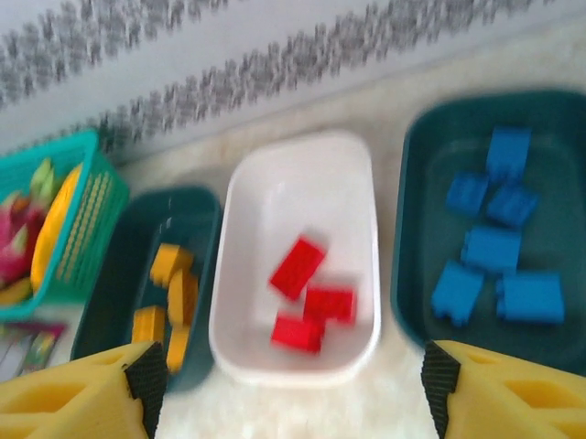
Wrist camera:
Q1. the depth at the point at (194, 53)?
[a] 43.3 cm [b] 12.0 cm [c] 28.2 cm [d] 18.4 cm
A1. a

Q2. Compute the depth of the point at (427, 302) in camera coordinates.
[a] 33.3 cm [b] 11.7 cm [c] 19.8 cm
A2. a

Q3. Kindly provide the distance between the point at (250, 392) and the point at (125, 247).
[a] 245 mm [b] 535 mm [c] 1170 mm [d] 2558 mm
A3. a

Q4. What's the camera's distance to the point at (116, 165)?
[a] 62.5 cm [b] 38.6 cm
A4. a

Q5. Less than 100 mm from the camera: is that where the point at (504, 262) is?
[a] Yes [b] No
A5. b

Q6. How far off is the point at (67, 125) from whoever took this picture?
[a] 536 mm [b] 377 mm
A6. a

